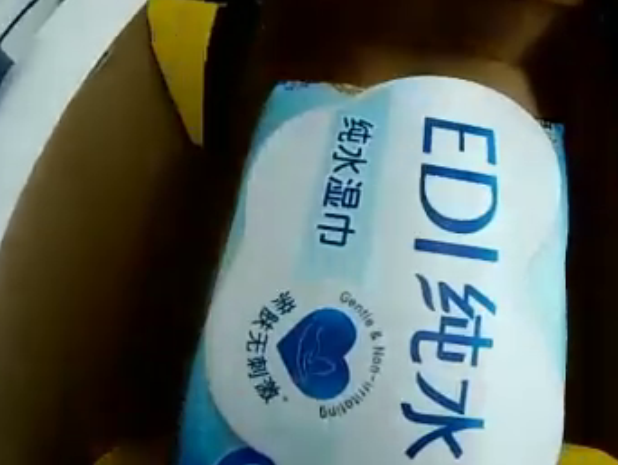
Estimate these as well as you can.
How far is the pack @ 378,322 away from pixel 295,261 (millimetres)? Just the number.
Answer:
20
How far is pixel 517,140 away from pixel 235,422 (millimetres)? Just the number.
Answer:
89
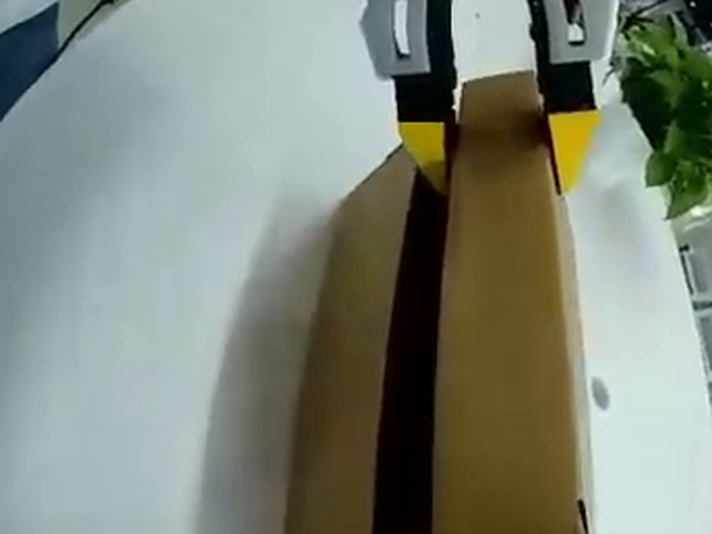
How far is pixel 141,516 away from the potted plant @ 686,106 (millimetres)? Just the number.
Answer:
766
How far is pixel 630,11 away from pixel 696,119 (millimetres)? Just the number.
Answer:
6107
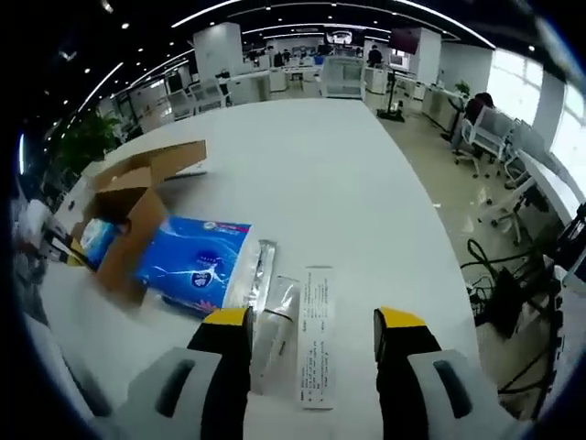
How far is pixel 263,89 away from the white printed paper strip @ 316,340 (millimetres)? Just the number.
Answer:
3859
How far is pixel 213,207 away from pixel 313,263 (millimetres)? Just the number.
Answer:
200
